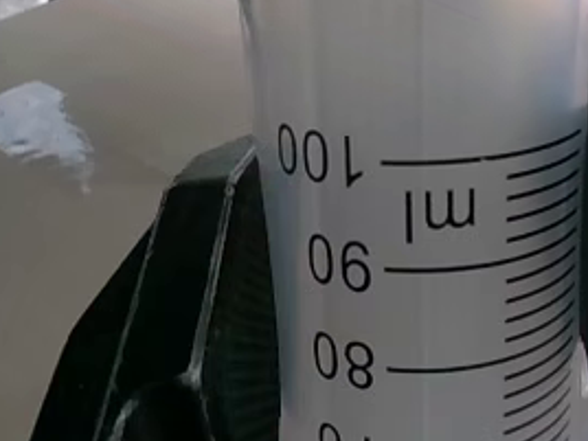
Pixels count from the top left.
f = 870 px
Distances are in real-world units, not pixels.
direct distance the spot at (540, 413)–the spot at (472, 253)	0.02 metres
direct distance the spot at (569, 349)–the spot at (391, 216)	0.03 metres
direct distance the spot at (374, 213)–the spot at (547, 391)	0.03 metres
distance from camera to the spot at (317, 323)	0.09 metres
